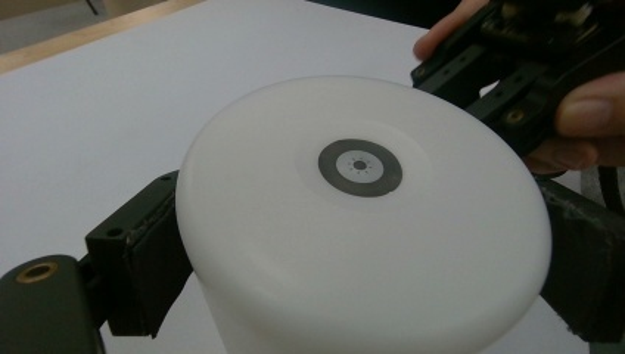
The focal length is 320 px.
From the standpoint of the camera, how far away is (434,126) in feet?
0.265

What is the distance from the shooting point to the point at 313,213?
0.062m

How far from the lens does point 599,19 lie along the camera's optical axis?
0.127 meters

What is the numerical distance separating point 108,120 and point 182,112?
60mm

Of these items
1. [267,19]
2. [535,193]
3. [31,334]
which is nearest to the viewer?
[31,334]

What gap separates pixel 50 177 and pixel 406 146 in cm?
25.4

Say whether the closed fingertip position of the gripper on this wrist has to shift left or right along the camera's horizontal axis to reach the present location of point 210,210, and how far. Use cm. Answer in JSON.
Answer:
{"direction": "left", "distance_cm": 2.9}

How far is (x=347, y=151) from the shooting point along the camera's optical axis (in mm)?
74

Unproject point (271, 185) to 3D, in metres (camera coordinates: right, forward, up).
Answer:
(-0.008, 0.066, -0.002)

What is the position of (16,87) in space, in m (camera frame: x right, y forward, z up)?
(-0.275, 0.295, 0.083)

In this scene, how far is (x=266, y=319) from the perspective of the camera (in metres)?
0.051

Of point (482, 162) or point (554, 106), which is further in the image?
point (554, 106)

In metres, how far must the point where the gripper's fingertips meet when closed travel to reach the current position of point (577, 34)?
0.115

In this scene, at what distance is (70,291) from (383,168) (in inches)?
2.55

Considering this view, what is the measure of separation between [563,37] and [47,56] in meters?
0.487

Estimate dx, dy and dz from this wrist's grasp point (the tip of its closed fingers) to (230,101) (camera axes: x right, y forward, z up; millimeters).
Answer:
(-87, 190, 74)

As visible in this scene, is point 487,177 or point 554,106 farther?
point 554,106

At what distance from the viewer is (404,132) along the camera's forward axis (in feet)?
0.259

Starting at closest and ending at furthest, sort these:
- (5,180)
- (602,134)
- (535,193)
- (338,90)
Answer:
1. (535,193)
2. (338,90)
3. (602,134)
4. (5,180)

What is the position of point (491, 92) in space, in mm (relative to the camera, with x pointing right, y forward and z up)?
(78, 139, 37)

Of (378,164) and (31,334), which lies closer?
(31,334)

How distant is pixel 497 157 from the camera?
7.4cm

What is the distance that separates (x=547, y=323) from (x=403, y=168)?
16.9 cm

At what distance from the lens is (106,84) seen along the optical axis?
0.308 metres

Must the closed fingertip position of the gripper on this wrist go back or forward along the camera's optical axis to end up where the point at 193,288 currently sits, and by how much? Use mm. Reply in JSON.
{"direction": "forward", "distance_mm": 64}

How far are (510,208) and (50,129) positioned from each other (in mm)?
323

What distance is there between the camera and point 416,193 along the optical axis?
6.7 centimetres
